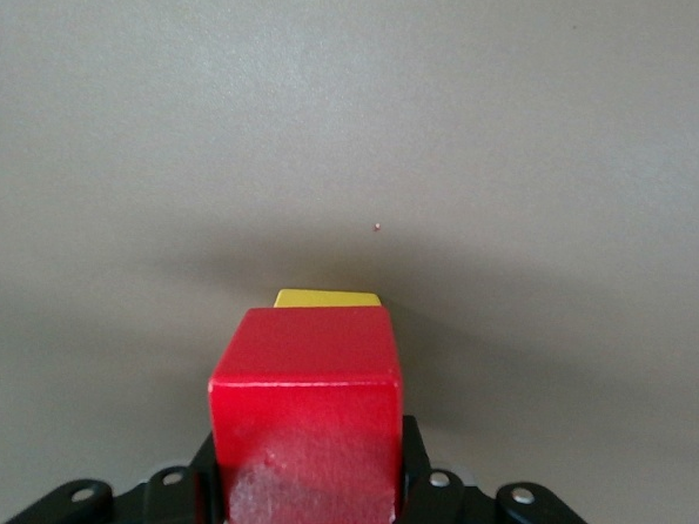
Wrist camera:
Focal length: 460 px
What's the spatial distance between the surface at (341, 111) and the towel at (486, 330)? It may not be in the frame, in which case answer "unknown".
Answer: unknown
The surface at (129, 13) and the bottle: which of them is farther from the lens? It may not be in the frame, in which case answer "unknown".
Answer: unknown
